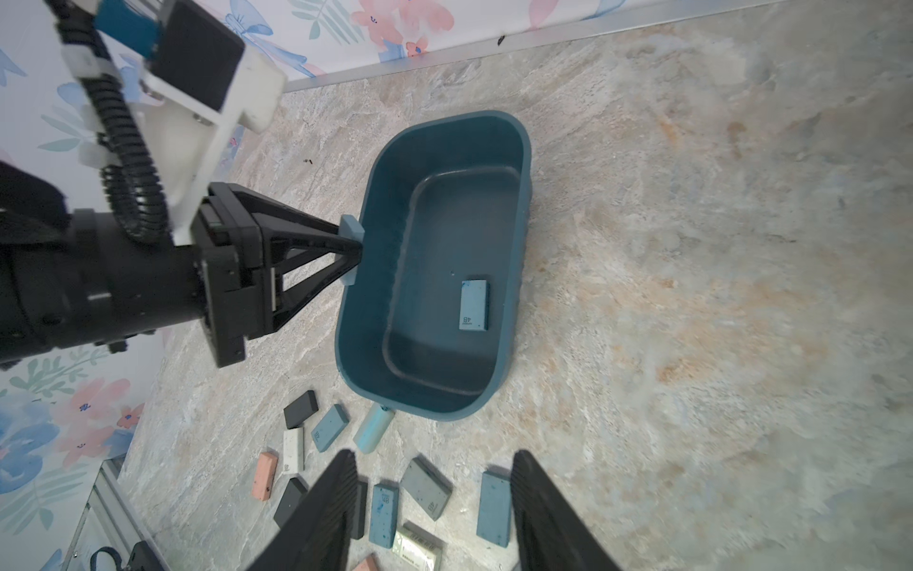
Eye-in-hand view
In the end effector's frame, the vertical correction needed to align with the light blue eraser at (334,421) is 19.1 cm down.
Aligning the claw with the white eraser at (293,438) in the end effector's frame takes 16.7 cm left and 22.7 cm down.
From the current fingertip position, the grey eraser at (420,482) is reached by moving 1.6 cm left, 18.9 cm down and 12.1 cm forward.
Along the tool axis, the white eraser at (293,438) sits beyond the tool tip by 19.5 cm.
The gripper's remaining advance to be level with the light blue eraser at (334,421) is 18.7 cm.
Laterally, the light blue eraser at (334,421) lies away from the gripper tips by 11.2 cm left.
